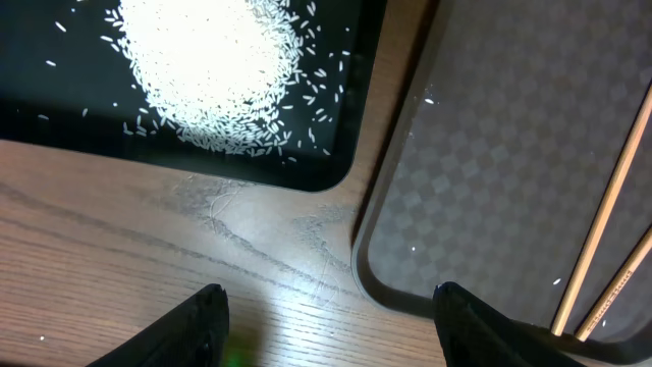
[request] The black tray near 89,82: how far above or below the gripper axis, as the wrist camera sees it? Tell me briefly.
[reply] Just 37 mm up.
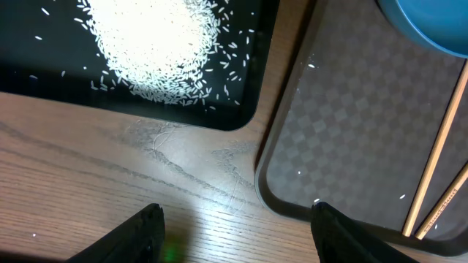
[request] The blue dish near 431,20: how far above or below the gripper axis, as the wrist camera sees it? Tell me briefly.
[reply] Just 69 mm up.
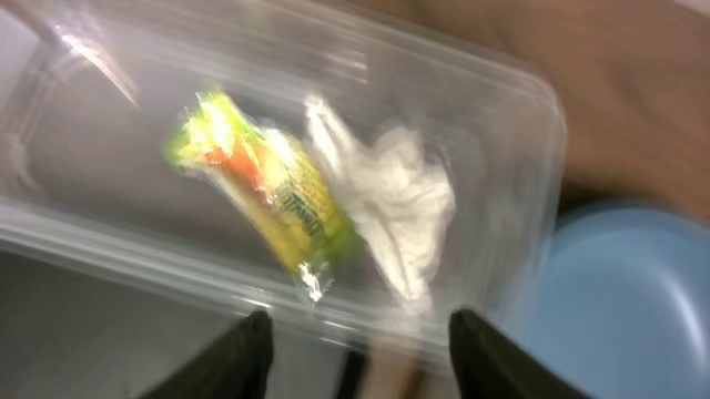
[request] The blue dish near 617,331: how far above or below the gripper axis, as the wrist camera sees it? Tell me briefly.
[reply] Just 130 mm down.
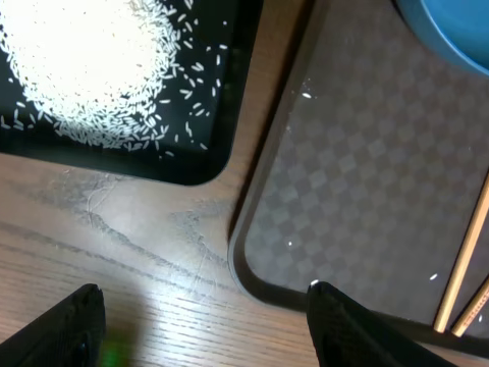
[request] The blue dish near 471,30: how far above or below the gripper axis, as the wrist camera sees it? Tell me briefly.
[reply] Just 68 mm up.
